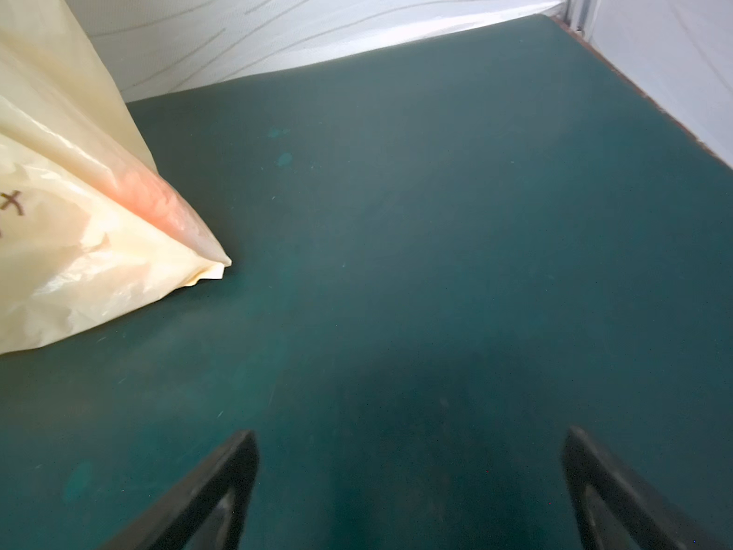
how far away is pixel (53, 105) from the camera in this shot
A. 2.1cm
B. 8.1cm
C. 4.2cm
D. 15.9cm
D. 15.9cm
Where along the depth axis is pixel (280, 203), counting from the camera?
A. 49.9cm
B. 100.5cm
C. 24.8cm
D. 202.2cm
C. 24.8cm
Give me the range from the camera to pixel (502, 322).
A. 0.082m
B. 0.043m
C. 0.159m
C. 0.159m
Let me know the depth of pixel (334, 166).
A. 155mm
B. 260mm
B. 260mm
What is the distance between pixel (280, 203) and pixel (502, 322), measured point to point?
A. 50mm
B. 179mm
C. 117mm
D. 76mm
B. 179mm
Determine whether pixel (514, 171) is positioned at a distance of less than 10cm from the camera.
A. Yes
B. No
B. No
